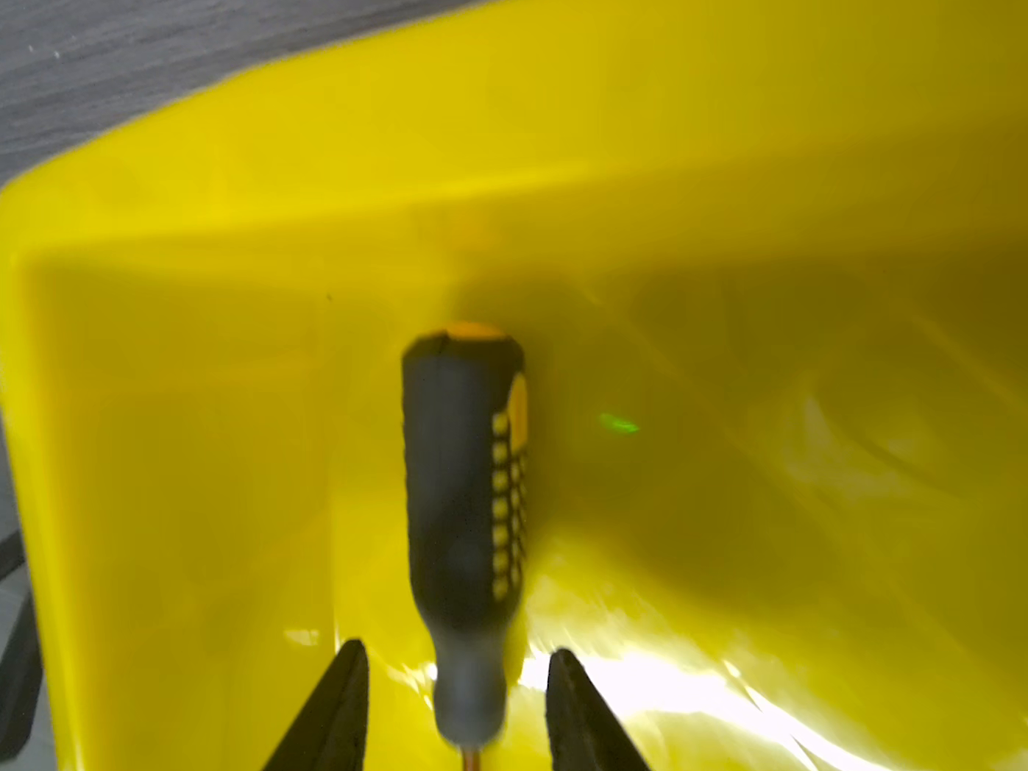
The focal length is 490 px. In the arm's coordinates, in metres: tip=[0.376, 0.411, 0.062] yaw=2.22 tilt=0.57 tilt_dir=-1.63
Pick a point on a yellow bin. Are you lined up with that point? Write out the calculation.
Yellow bin: at (805, 360)
Spot straight below the gripper: (484, 633)
Offset right in the image ≈ 0.058 m
Offset up in the image ≈ 0.055 m
Image right, in the arm's axes = (cos(yaw), sin(yaw)) = (cos(2.22), sin(2.22)) = (-0.605, 0.797)
Image up, in the arm's axes = (-sin(yaw), cos(yaw)) = (-0.797, -0.605)
Move = offset right × image right + offset up × image up = 0.058 × (-0.605, 0.797) + 0.055 × (-0.797, -0.605) = (-0.079, 0.013) m
New position = tip + move = (0.376, 0.411) + (-0.079, 0.013) = (0.297, 0.424) m
Distance to move = √((-0.079)² + 0.013²) = 0.080 m
Lined up (within 0.02 m)? 0.080 ≥ 0.02, so no
